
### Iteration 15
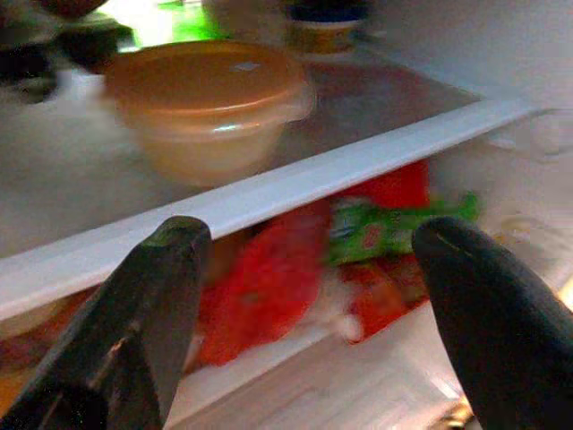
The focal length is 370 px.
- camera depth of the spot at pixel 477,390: 7.6 centimeters
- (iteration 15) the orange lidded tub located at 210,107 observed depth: 18.2 centimeters

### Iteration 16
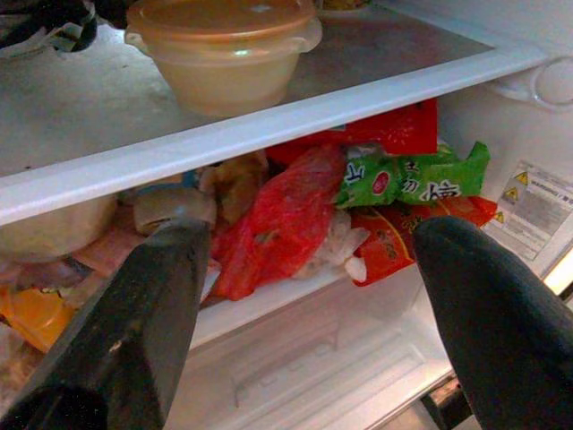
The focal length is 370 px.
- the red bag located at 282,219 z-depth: 33.0 centimeters
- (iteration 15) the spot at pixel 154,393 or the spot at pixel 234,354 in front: The spot at pixel 154,393
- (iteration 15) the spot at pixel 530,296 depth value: 6.3 centimeters
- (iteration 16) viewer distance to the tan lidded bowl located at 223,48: 19.3 centimeters
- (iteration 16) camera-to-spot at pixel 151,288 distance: 6.5 centimeters
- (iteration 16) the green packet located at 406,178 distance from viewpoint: 35.5 centimeters
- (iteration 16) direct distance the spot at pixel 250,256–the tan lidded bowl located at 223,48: 19.5 centimeters
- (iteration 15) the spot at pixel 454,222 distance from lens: 8.7 centimeters
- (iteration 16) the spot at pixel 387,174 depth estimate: 35.1 centimeters
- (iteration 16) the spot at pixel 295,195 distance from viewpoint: 33.0 centimeters
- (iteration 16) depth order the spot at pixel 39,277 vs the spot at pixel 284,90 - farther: The spot at pixel 39,277
